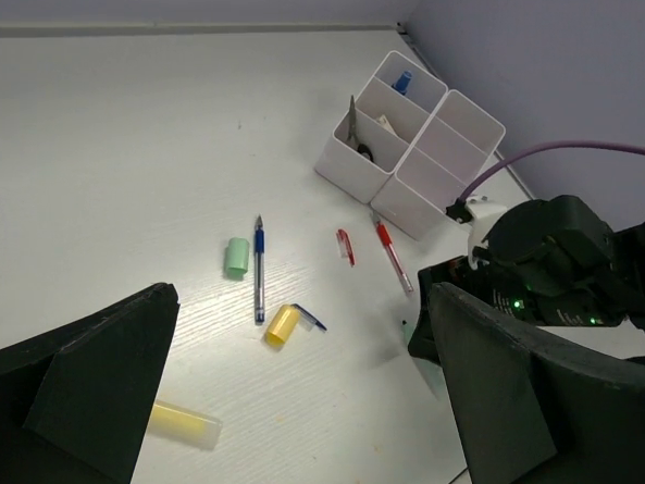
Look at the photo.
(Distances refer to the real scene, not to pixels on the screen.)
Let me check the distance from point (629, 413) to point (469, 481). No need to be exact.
~476 mm

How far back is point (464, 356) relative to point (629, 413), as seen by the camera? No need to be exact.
~61 mm

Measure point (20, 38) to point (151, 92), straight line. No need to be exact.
~166 mm

